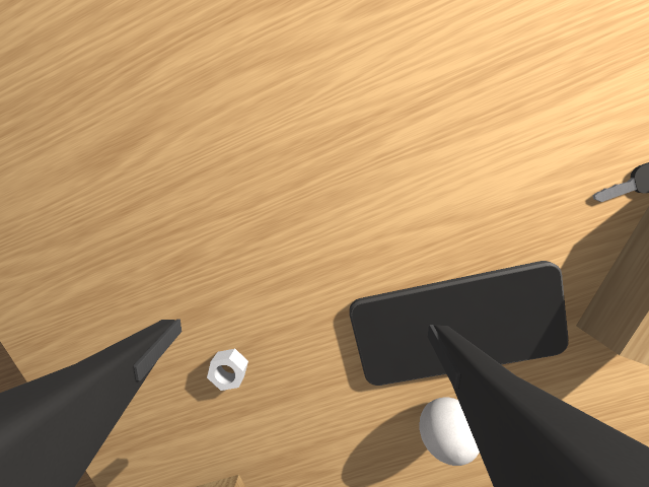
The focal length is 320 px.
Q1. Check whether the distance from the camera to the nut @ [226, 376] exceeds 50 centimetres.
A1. no

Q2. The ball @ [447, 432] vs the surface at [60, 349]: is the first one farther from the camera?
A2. no

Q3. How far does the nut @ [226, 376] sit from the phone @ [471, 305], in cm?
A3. approximately 19.3 centimetres

